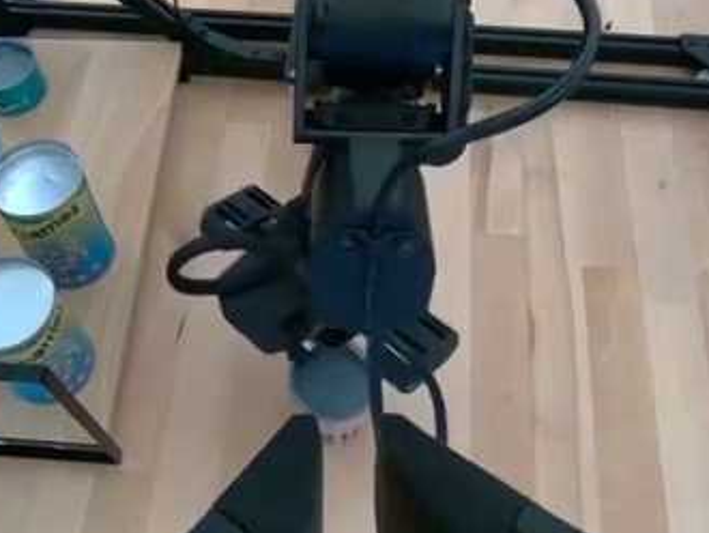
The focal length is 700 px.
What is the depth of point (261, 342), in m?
0.40
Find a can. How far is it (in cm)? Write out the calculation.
Position in the image: (41, 192)
Edge pixels: (15, 148), (99, 279)
Size in pixels = √((99 − 15)² + (279 − 148)²) = 156 px
Real size ≈ 11.5 cm
Distance from the camera = focal length × real size / size in pixels = 700 × 11.5 / 156 = 51.6 cm
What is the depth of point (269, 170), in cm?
65.6
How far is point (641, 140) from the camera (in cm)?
65.7
